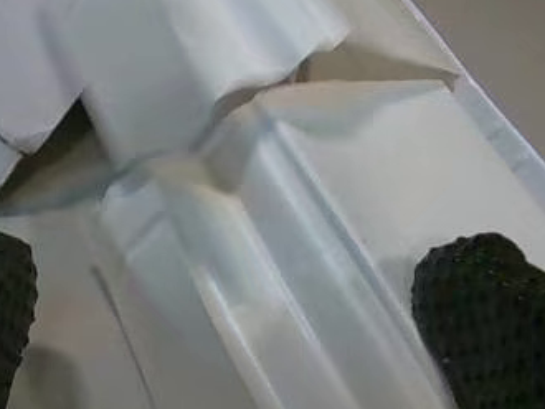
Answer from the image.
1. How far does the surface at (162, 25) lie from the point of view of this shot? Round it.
11 centimeters.
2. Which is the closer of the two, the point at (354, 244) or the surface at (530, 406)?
The surface at (530, 406).
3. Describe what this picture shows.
It is a close-up of pale, creased sheet-like material with folds and ridges, with a dark textured gripper finger at each side of the view.
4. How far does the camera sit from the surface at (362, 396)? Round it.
9 centimeters.
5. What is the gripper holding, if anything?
Nothing that can be seen between its fingers
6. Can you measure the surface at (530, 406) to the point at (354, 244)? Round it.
3 centimeters.
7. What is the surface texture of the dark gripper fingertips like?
They are covered in a bumpy, knobbly texture.
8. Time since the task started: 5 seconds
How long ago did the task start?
5 seconds ago
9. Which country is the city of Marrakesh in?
Marrakesh is in Morocco.
